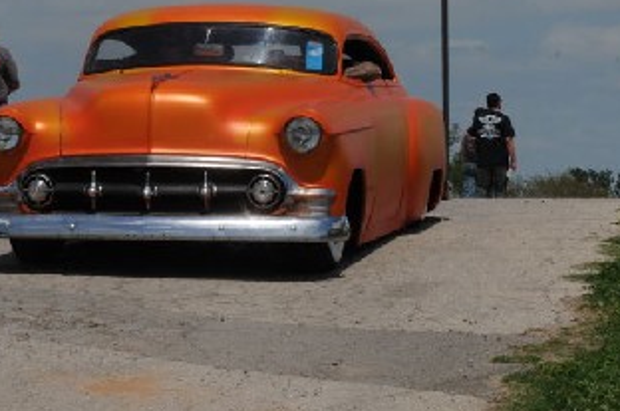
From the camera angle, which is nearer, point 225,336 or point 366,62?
point 225,336

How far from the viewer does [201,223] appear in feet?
36.5

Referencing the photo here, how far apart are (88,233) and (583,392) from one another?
13.7ft

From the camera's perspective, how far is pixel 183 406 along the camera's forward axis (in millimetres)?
7681

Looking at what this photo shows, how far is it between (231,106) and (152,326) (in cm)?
222

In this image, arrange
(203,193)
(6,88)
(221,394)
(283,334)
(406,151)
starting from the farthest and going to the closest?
1. (6,88)
2. (406,151)
3. (203,193)
4. (283,334)
5. (221,394)

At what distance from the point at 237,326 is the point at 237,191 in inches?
68.7

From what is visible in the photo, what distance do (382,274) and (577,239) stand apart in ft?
8.09

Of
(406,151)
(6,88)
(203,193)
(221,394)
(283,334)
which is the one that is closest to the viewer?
(221,394)

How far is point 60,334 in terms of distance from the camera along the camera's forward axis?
9219 mm

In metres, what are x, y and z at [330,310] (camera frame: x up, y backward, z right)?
(-0.53, -10.23, 0.11)

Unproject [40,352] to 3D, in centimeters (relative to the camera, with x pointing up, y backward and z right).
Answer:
(-64, -871, -116)

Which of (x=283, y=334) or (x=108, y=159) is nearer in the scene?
(x=283, y=334)

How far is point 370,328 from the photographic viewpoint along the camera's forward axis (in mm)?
9622

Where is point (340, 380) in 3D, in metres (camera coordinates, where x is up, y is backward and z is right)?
(-0.71, -8.29, 0.13)

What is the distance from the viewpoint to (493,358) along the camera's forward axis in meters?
8.78

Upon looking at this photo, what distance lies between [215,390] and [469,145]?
805 inches

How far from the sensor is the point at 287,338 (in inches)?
366

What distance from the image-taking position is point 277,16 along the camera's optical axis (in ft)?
42.9

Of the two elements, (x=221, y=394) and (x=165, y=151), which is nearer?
(x=221, y=394)

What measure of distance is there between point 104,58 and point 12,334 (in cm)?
425

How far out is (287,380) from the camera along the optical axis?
8239mm

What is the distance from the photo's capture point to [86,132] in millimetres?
11453
